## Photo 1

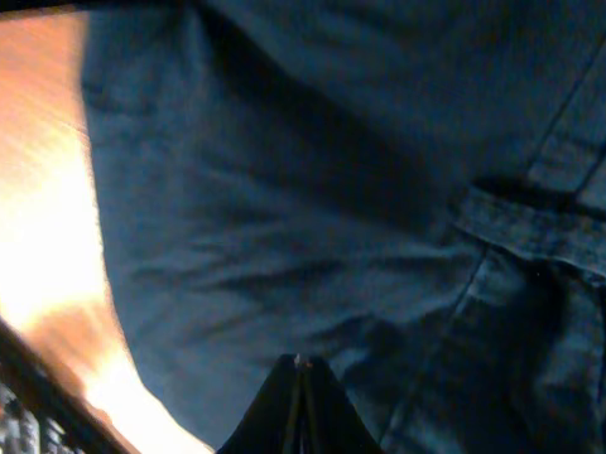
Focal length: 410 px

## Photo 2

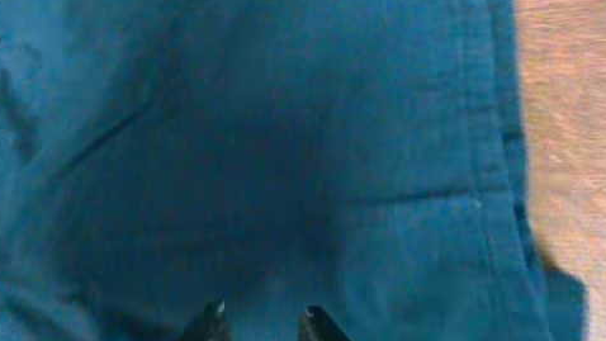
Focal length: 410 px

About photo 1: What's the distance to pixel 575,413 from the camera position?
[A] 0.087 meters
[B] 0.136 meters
[B] 0.136 meters
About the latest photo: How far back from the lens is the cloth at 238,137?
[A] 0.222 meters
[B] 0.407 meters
[A] 0.222 meters
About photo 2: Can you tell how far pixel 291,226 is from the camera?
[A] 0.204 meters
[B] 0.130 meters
[A] 0.204 meters
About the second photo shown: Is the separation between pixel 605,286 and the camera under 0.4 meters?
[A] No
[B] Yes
[B] Yes
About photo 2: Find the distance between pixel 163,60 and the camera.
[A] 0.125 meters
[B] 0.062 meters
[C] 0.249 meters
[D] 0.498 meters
[C] 0.249 meters
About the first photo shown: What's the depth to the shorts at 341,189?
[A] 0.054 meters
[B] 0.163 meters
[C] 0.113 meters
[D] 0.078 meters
[B] 0.163 meters
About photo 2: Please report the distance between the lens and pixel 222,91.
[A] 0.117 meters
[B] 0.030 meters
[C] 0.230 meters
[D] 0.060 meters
[C] 0.230 meters
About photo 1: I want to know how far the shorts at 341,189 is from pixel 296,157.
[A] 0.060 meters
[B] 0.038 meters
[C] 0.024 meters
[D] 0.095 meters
[C] 0.024 meters
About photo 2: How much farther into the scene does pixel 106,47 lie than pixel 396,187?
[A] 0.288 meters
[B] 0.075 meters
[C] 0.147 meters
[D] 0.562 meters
[B] 0.075 meters
